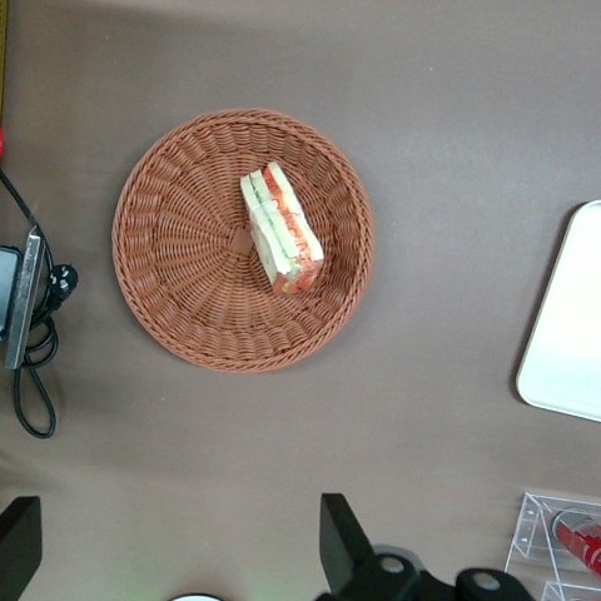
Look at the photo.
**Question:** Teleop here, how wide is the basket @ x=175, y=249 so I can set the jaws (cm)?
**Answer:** 29.1 cm

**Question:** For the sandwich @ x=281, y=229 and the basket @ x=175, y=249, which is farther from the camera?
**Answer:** The basket

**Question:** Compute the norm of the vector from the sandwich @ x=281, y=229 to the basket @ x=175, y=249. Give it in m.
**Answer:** 0.149 m

